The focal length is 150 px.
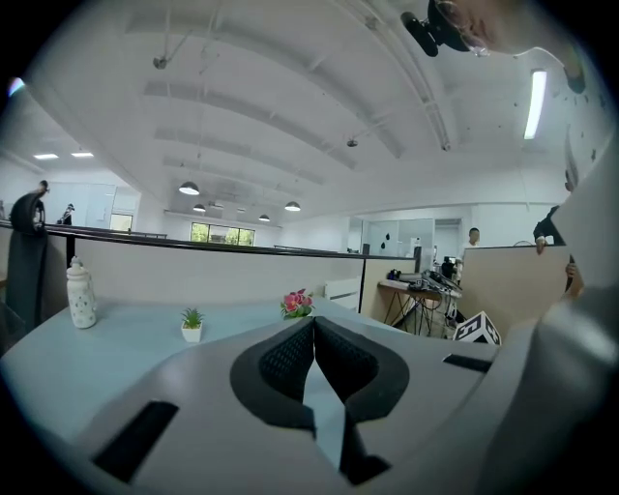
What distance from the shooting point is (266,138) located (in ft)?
10.16

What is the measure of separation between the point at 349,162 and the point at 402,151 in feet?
4.99

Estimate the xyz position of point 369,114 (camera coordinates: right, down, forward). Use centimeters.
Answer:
(113.1, -248.4, 210.2)

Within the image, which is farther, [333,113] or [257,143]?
[257,143]

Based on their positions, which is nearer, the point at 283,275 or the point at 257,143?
the point at 283,275

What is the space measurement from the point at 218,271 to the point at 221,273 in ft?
0.05

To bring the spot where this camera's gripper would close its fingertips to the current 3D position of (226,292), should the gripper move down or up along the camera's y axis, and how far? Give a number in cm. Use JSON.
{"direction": "down", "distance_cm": 15.8}

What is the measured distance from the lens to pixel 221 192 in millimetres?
5219

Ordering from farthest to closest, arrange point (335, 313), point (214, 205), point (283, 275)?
point (214, 205) > point (283, 275) > point (335, 313)

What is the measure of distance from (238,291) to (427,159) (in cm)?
432.5

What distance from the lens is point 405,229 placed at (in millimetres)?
4496

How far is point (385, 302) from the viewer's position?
4.853 feet

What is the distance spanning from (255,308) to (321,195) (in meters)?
5.27

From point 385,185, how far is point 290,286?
3.89 m

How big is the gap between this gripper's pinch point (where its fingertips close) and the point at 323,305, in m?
0.68

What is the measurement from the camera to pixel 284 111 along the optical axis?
232.0 cm

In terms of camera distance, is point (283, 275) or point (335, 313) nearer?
point (335, 313)

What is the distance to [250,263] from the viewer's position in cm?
65.5

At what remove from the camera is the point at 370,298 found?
1.28 meters

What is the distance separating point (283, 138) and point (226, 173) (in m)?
2.46

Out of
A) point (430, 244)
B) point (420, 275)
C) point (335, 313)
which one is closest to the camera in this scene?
point (335, 313)

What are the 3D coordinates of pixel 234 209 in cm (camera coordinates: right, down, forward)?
(-310.9, -147.4, 551.6)

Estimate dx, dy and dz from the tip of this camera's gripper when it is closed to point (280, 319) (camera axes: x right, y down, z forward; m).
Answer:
(-0.125, 0.235, 0.411)

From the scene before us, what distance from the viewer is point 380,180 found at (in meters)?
3.60

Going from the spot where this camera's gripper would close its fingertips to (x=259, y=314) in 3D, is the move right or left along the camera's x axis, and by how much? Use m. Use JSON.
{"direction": "left", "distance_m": 0.211}

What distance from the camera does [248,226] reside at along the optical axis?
18.848 feet

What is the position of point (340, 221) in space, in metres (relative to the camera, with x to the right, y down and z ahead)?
(1.001, -0.762, 4.675)
